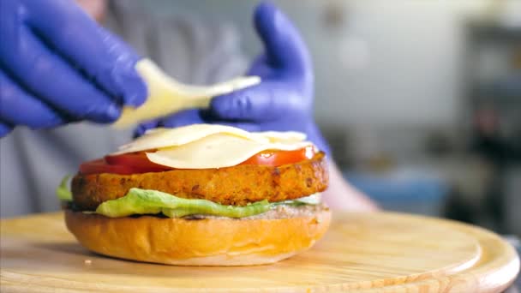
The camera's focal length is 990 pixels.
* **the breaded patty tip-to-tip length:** 11 cm
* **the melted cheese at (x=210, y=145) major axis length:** 9 cm
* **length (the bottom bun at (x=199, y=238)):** 11 cm
